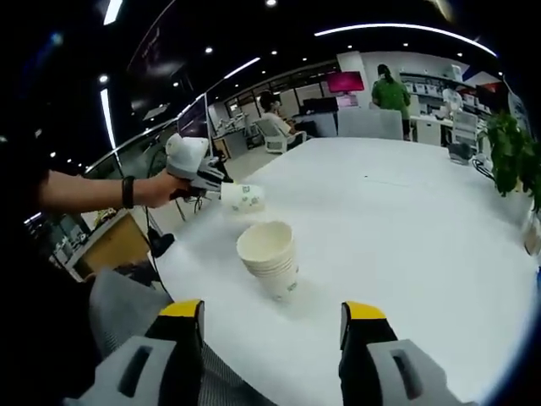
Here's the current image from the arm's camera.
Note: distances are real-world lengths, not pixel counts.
> Judging from the image, how far is the spot at (246, 113) from the spot at (219, 91)? A rough figure will do.
1.3 m
> Find the depth of the spot at (273, 342). A rough figure will do.
0.2 m
> The spot at (150, 112) closer than the spot at (219, 91)? (Y/N)
Y
